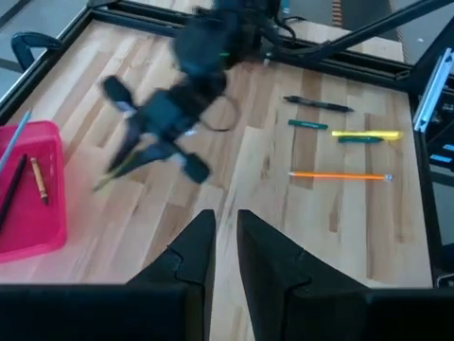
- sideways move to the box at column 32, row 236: Left by 25.2cm
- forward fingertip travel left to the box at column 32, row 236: 28.0cm
